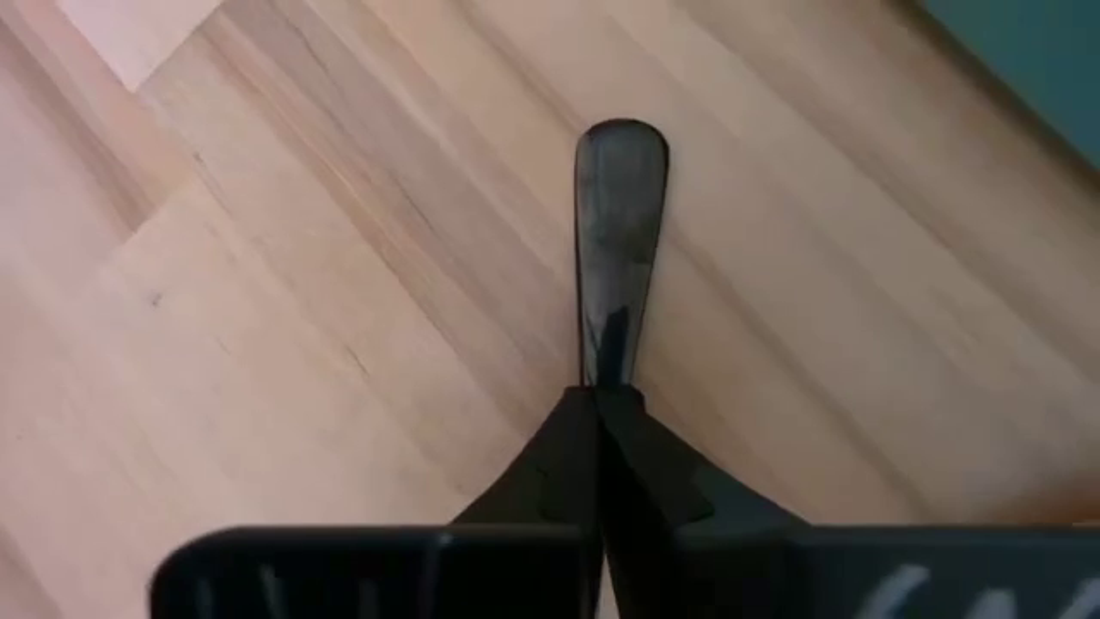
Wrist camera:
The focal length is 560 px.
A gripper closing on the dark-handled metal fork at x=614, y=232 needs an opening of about 0.014 m.
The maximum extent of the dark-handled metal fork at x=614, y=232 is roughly 0.049 m.
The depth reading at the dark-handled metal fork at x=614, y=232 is 0.101 m.
